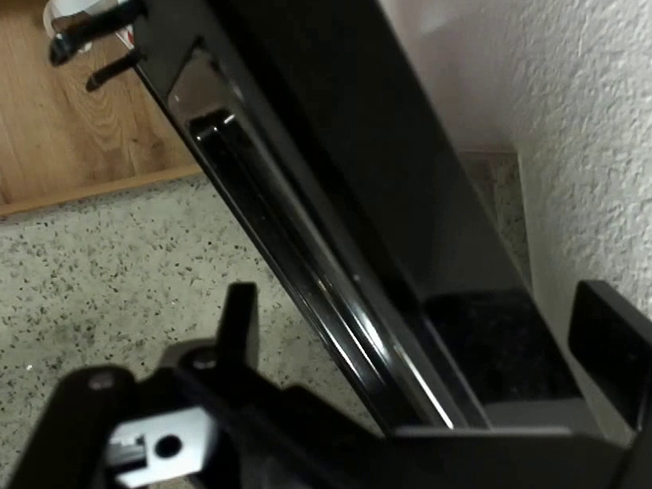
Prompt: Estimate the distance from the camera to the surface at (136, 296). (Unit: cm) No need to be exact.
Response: 38

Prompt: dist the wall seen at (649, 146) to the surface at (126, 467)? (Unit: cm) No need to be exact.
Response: 23

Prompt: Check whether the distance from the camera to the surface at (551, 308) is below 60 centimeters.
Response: yep

